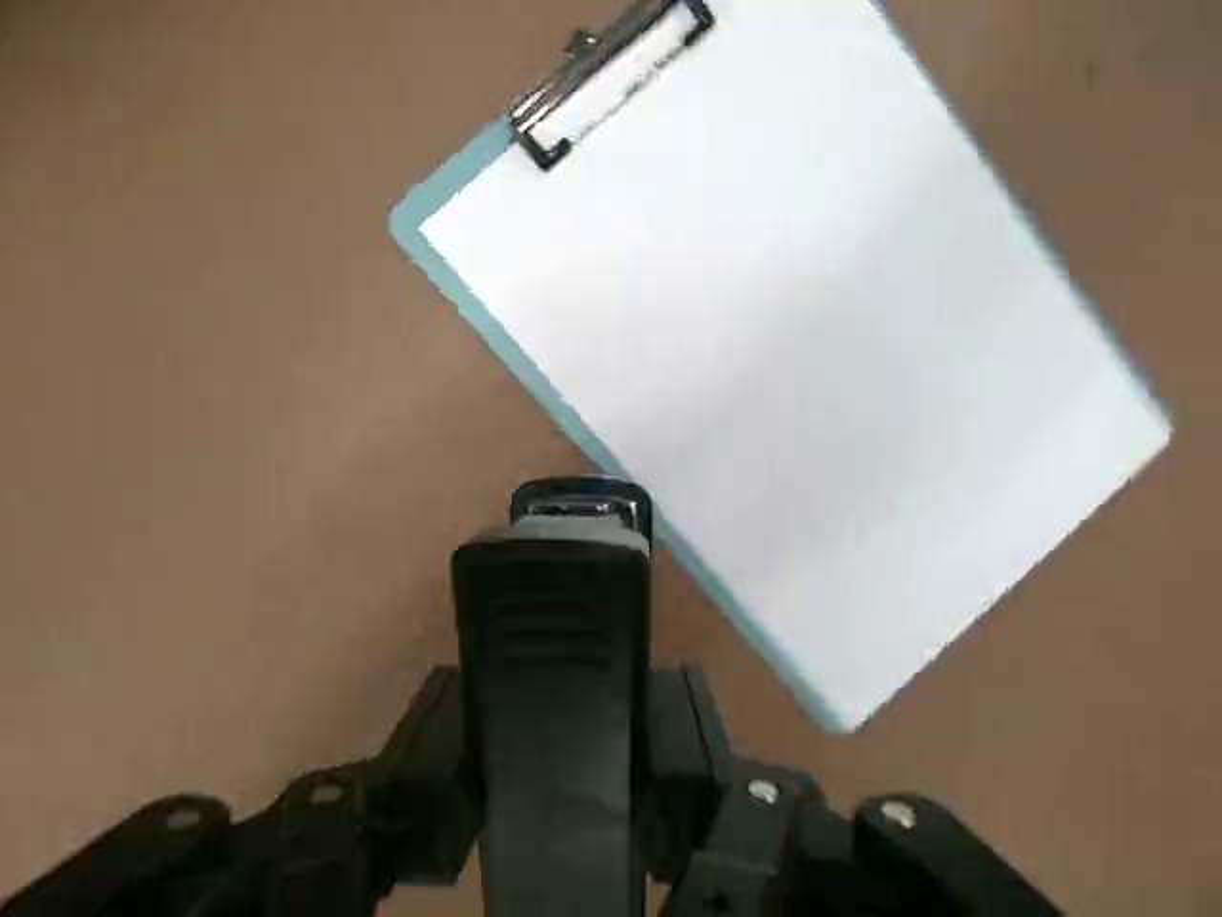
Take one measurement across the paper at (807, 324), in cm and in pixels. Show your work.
True span ≈ 27.8 cm
Edges: (631, 103), (1012, 583)
Span in pixels = √((1012 - 631)² + (583 - 103)²) = 613 px
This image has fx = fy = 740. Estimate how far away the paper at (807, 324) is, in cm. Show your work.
Depth = focal length × true span / span in pixels = 740 × 27.8 / 613 = 33.6 cm
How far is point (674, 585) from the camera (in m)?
0.330
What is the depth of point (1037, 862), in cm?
36.8
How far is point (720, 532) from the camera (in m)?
0.328
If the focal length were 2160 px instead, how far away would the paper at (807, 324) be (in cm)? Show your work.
Depth = focal length × true span / span in pixels = 2160 × 27.8 / 613 = 98.0 cm
